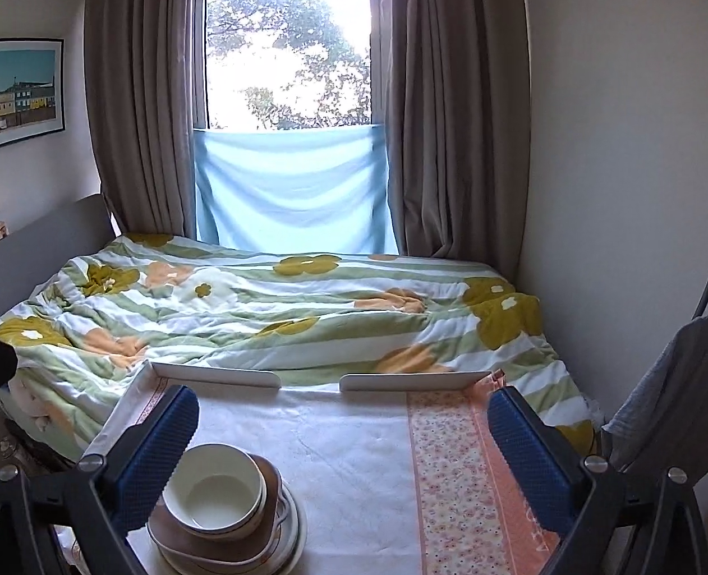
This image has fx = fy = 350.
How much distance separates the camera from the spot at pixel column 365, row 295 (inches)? 45 in.
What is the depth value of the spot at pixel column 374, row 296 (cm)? 114 cm.
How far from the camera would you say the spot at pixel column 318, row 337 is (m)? 0.87 m.
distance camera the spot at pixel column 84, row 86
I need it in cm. 132 cm.
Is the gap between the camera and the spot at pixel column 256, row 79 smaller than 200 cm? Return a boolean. True
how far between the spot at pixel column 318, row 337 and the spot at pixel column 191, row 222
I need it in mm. 1158 mm.
